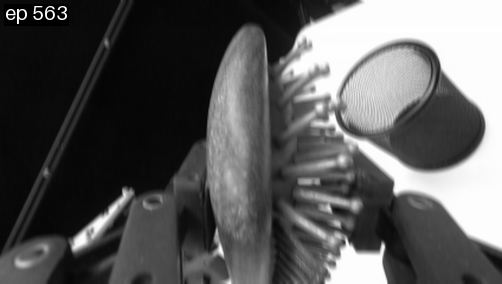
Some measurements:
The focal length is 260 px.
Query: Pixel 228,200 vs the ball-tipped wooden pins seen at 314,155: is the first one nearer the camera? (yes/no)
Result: yes
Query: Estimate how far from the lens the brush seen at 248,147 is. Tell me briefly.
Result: 6.2 centimetres, roughly.
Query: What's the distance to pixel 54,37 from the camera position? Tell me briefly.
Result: Around 93.3 centimetres.
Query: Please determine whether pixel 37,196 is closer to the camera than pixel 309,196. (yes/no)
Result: no
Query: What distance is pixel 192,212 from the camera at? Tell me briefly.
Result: Pixel 192,212 sits about 7.6 centimetres away.
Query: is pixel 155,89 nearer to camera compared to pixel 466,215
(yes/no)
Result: no
